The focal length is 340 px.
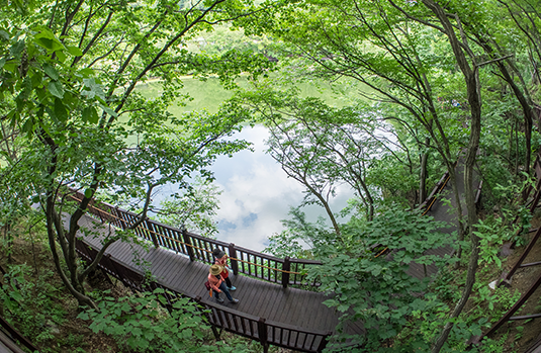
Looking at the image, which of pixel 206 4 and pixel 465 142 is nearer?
pixel 206 4

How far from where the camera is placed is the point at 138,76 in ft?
18.4

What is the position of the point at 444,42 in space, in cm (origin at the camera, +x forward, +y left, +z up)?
(1190, -613, 471)

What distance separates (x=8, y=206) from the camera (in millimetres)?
4345

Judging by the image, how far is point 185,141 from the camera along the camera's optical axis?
604 centimetres

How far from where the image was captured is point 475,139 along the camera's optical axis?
2.51 meters

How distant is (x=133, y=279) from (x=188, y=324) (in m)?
4.63

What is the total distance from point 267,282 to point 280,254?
2203 mm

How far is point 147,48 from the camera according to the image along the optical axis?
564cm

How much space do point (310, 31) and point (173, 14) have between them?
9.76 ft

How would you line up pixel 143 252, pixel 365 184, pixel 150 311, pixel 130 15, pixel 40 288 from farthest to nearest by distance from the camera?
pixel 365 184, pixel 143 252, pixel 40 288, pixel 130 15, pixel 150 311

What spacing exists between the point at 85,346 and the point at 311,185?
7.53 m

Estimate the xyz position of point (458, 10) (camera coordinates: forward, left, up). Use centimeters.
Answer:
(483, -269, 237)

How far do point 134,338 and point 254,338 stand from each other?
384cm

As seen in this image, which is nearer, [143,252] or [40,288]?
[40,288]

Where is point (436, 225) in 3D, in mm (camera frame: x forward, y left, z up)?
(4317, -2121, -621)

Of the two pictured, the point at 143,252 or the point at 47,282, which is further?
the point at 143,252

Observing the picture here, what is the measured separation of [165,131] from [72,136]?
2.01 meters

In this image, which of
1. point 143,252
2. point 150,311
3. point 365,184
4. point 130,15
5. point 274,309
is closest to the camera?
point 150,311

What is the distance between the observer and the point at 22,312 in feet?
15.3

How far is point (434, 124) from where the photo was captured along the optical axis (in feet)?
30.4

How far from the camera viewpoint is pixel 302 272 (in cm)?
713

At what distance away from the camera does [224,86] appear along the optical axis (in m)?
6.84
